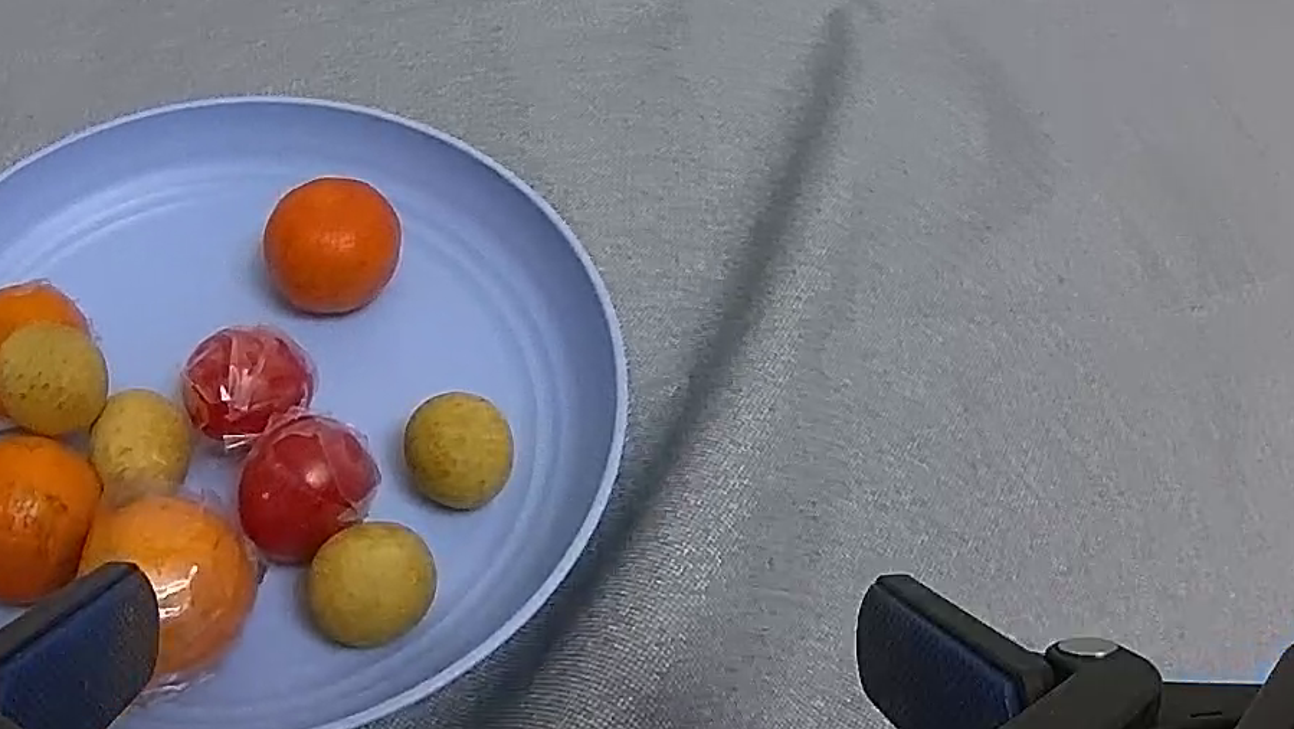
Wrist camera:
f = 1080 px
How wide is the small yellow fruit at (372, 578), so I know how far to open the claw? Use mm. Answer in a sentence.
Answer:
That'd be about 28 millimetres.
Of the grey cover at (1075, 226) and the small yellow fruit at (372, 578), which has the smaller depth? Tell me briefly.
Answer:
The small yellow fruit.
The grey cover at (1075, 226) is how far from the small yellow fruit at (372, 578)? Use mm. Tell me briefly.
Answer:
Estimated: 268 millimetres.
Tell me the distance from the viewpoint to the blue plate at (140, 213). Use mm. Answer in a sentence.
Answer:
I'd say 311 millimetres.
